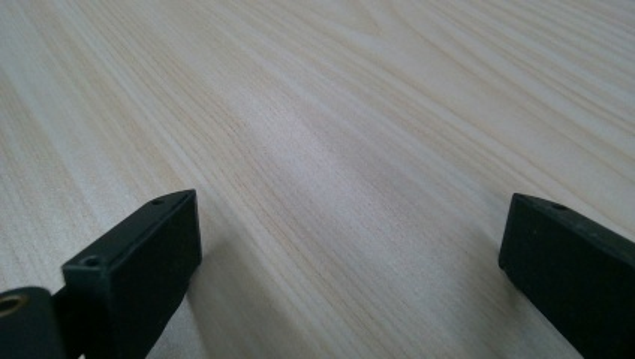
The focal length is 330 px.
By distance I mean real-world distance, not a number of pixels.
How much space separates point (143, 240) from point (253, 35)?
114 millimetres

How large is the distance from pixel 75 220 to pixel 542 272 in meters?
0.133

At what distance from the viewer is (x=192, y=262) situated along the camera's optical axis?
0.086m

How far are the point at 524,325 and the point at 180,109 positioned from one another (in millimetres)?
134

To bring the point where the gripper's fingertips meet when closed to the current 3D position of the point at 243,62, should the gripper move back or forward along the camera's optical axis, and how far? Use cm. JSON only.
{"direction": "forward", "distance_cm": 2.5}

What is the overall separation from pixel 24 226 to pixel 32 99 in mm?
57

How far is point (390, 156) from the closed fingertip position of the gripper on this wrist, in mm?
23

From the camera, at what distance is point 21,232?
103mm

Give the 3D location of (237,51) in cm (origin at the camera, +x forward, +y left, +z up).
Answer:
(14.0, 3.4, 5.5)

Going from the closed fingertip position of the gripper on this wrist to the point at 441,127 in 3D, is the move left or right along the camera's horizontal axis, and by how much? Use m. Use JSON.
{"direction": "right", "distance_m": 0.037}

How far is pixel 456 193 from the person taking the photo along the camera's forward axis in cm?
10.8

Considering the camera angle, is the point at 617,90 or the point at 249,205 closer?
the point at 249,205

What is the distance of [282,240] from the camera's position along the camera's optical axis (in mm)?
101

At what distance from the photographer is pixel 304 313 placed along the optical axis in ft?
0.298

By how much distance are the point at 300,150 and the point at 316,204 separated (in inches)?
0.85

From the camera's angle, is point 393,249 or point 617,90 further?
point 617,90

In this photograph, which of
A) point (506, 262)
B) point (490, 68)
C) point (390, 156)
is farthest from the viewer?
point (490, 68)

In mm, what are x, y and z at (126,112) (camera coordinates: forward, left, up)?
(125, 73, 26)

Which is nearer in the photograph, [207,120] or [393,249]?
[393,249]

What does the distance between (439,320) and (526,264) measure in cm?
2.8

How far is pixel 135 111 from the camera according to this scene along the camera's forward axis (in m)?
0.125

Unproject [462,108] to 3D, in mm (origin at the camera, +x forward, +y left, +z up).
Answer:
(125, -56, 27)

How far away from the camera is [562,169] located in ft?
0.368

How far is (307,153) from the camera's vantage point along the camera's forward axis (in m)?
0.115

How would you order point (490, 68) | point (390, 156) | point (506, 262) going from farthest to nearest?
point (490, 68) → point (390, 156) → point (506, 262)

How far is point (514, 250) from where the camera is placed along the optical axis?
8.0cm

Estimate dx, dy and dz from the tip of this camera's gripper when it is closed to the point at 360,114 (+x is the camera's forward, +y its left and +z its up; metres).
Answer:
(0.011, -0.007, 0.031)
